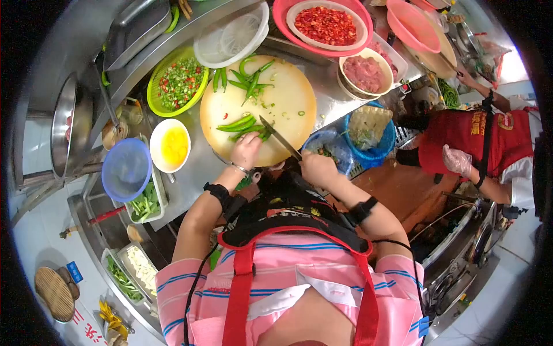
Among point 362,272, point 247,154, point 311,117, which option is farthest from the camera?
point 311,117

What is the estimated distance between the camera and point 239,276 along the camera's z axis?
0.197m

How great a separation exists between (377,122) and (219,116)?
0.941m

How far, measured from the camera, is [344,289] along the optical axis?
167mm

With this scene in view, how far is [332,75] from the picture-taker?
0.497 metres

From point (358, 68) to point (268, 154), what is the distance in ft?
1.280

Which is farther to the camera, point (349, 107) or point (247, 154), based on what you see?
point (349, 107)

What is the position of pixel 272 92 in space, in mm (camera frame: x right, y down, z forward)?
(-17, -256, 503)

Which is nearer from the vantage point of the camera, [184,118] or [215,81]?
[215,81]

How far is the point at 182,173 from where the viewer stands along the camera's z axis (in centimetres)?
56.3

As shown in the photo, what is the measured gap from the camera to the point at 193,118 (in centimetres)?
54.1

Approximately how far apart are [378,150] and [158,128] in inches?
46.14

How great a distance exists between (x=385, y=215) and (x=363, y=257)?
0.162m

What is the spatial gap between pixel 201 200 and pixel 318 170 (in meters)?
0.275

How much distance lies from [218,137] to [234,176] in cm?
15.9

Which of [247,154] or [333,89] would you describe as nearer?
[247,154]

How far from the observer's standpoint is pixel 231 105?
500 millimetres

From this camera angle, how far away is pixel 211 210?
1.217ft

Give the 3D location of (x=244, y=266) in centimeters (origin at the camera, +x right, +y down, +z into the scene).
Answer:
(-4.4, 12.0, 21.0)

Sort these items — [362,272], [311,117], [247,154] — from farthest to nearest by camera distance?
1. [311,117]
2. [247,154]
3. [362,272]

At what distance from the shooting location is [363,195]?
0.356 metres

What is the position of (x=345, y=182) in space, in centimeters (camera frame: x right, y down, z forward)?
(15.0, 1.5, 37.5)

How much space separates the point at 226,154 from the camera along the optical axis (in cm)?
52.0
